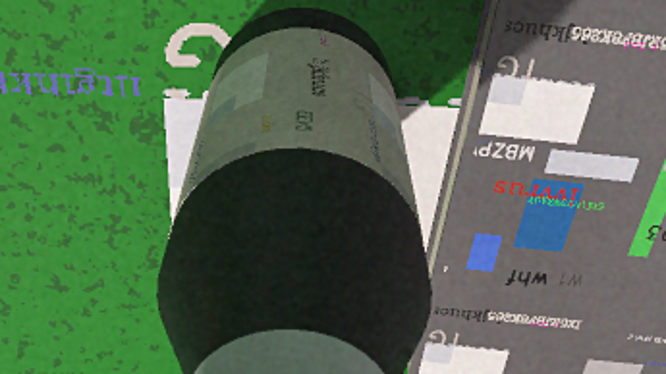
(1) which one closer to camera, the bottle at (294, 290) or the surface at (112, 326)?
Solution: the bottle at (294, 290)
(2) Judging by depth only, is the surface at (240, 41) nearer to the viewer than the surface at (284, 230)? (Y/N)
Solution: N
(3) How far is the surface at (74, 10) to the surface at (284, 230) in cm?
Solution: 10.9 cm
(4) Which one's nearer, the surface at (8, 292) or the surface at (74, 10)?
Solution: the surface at (74, 10)
